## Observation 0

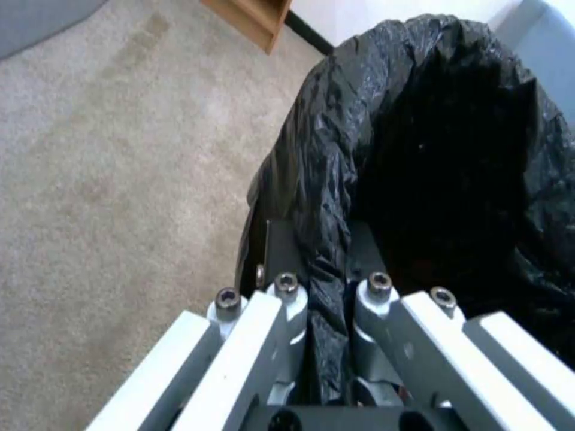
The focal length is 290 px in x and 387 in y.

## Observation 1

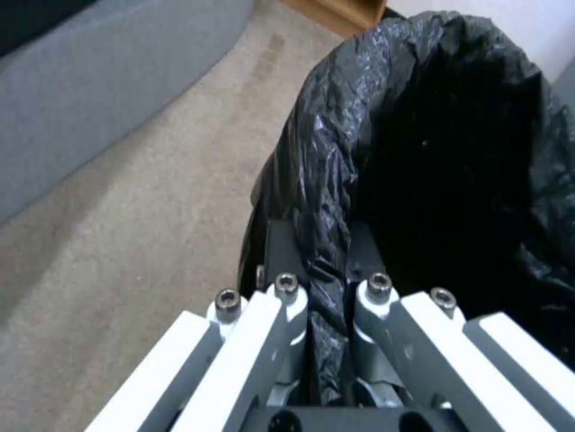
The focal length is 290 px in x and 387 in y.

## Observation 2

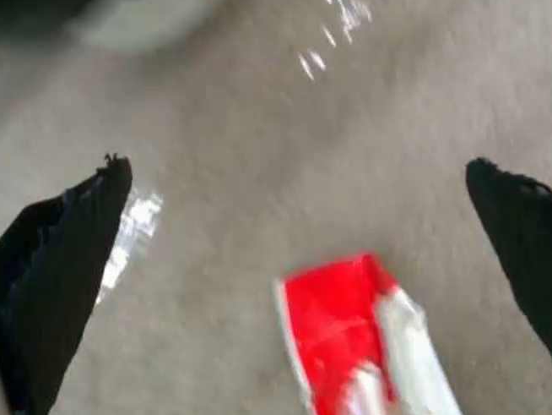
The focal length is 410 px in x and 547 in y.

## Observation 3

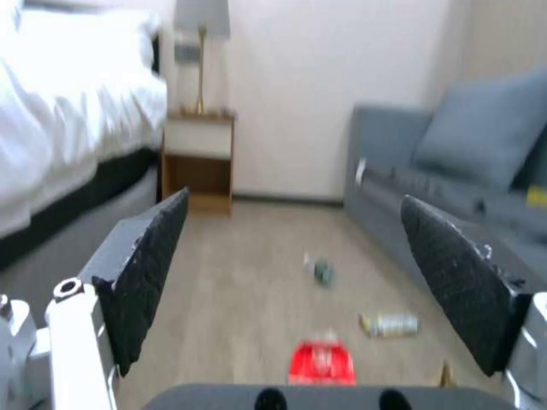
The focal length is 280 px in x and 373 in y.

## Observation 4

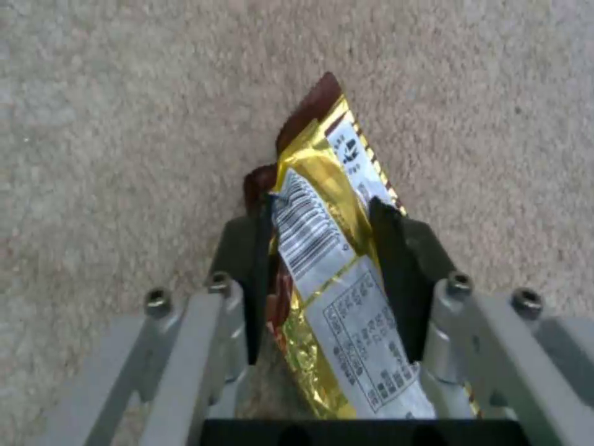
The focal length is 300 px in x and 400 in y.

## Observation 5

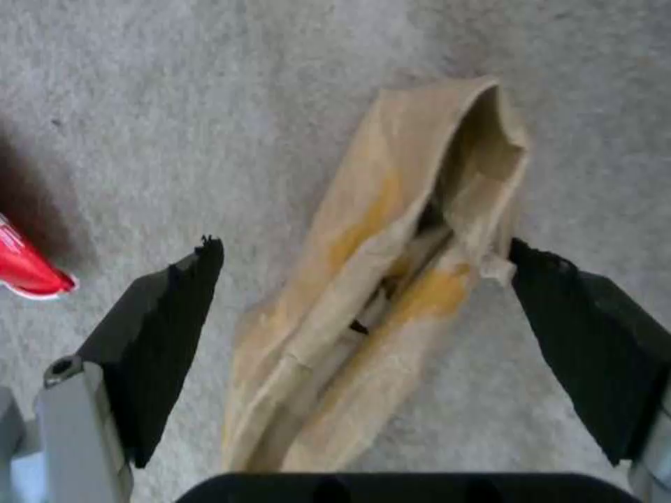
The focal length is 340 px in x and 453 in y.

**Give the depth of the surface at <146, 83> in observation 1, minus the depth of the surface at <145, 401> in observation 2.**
21.5 cm

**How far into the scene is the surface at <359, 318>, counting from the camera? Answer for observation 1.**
Roughly 9.3 cm

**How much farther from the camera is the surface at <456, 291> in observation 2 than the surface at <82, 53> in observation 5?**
10.1 cm

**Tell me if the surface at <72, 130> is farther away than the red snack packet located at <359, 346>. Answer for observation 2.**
Yes

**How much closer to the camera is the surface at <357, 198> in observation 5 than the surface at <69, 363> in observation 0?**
17.4 cm

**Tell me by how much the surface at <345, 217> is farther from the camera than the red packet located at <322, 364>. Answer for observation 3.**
Roughly 122.1 cm

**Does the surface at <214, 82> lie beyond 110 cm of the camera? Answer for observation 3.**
Yes

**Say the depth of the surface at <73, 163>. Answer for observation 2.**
Roughly 37.4 cm

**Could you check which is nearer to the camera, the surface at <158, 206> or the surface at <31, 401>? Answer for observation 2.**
The surface at <31, 401>

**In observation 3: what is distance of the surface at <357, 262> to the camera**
Roughly 130.6 cm

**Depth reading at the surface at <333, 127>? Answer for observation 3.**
Roughly 197.3 cm

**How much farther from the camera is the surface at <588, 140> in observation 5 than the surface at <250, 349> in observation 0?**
6.9 cm

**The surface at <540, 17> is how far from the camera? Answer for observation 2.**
Roughly 30.4 cm

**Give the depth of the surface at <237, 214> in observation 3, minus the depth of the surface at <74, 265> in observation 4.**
160.8 cm

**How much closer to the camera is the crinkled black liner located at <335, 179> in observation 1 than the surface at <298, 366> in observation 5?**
3.3 cm

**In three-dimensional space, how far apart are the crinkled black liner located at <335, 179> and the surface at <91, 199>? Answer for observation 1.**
Roughly 48.1 cm

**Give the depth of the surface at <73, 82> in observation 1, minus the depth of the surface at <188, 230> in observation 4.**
27.0 cm

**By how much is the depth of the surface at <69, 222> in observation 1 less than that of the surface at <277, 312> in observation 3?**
48.7 cm

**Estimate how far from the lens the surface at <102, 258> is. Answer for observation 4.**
Roughly 12.3 cm

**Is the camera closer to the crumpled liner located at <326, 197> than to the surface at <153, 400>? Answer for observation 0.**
No

